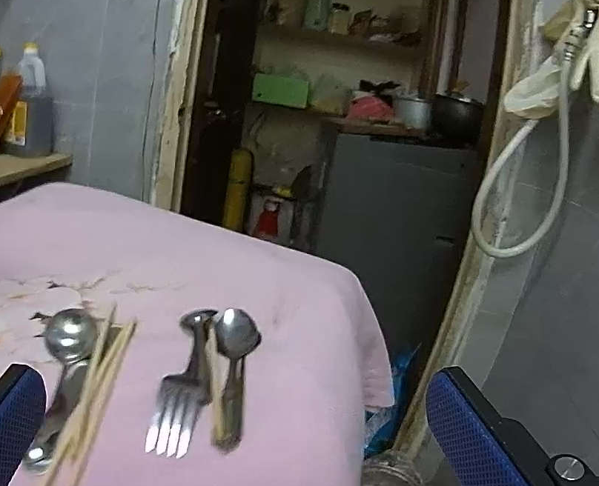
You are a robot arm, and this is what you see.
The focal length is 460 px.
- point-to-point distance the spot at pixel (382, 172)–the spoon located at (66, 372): 112 centimetres
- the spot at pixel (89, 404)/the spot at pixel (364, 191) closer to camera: The spot at pixel (89, 404)
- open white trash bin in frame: No
